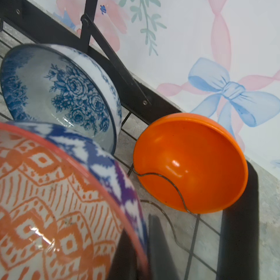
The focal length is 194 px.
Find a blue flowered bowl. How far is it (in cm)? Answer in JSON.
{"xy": [65, 93], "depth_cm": 21.1}
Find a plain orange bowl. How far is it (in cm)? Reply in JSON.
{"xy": [191, 162], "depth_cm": 21.2}
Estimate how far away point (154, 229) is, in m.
0.08
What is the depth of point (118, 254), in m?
0.07
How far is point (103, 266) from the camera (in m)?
0.12
